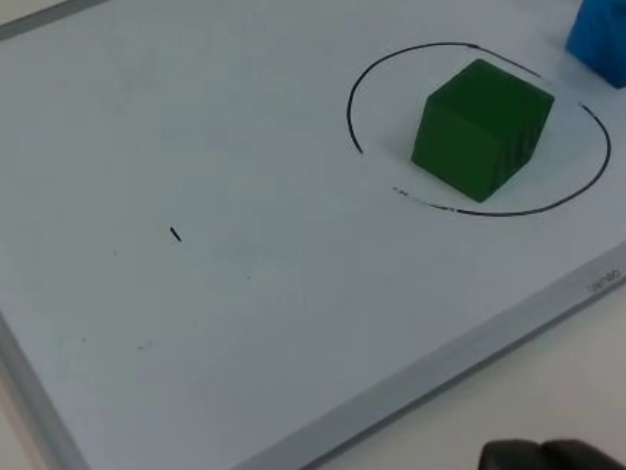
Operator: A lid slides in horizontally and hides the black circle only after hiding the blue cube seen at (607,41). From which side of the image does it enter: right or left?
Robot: right
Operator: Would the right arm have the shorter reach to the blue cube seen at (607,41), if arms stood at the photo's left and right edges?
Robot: yes
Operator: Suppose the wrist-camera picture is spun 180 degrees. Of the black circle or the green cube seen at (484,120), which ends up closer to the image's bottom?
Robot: the black circle
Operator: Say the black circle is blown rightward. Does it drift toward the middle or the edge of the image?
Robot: the edge
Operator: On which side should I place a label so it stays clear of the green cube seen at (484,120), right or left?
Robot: left
